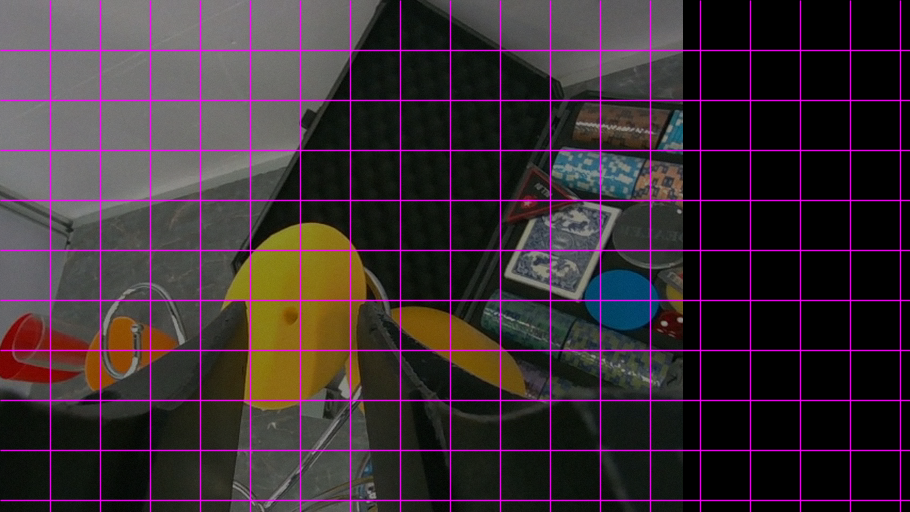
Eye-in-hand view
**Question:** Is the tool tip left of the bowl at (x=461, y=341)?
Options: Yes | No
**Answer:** Yes

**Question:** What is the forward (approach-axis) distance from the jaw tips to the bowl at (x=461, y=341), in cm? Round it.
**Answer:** 3 centimeters

